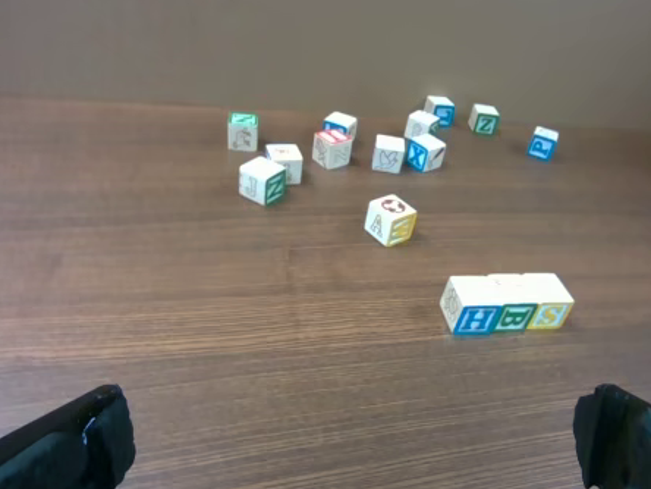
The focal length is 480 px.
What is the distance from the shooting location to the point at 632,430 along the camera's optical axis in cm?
7.8

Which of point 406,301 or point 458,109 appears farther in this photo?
point 458,109

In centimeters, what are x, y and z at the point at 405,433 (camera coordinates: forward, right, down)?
(26.9, 4.6, 10.8)

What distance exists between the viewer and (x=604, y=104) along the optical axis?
68.8 cm

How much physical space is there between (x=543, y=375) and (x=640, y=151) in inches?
19.96

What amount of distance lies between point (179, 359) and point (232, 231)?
13.2cm

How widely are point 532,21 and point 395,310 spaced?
470 mm

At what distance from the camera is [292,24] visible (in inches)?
21.77

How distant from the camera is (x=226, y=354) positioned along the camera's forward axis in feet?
0.989

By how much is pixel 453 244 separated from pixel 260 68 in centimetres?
32.8

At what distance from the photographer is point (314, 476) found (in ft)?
0.808

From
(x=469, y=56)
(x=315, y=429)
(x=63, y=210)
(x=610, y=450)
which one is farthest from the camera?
(x=469, y=56)

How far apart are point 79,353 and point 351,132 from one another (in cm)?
35.5

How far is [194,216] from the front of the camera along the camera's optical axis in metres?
0.411

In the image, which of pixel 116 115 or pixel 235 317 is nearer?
pixel 235 317

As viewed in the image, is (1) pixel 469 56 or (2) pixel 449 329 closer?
(2) pixel 449 329

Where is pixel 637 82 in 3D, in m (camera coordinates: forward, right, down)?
(0.673, 0.467, -0.242)

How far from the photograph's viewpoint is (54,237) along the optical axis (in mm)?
372

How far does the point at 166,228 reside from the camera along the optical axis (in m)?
0.394

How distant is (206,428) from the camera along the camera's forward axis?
0.262 meters

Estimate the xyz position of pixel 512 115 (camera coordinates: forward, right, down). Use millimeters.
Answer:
(673, 273, -188)

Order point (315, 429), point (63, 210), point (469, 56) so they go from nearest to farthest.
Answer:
point (315, 429) → point (63, 210) → point (469, 56)

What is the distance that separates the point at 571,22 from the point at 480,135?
19.2 centimetres
